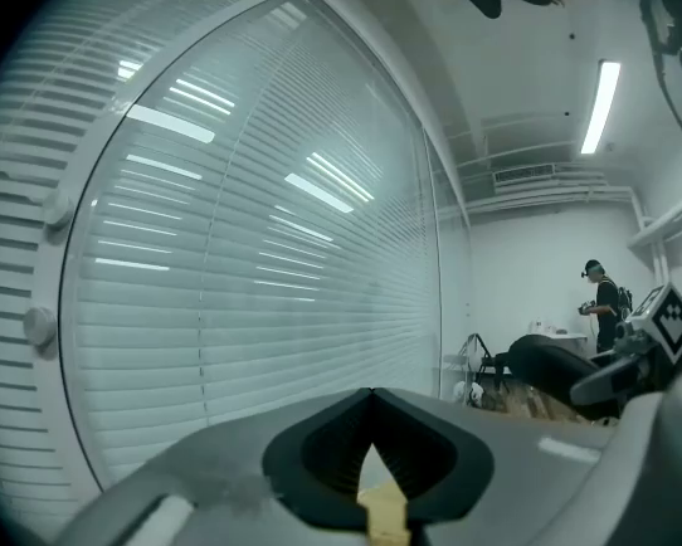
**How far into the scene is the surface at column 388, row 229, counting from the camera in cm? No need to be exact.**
57 centimeters

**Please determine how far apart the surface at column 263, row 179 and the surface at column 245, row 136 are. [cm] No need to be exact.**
8 centimeters

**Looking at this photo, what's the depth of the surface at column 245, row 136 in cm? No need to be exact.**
25 centimeters

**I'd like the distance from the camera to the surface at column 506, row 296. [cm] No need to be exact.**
238 centimeters

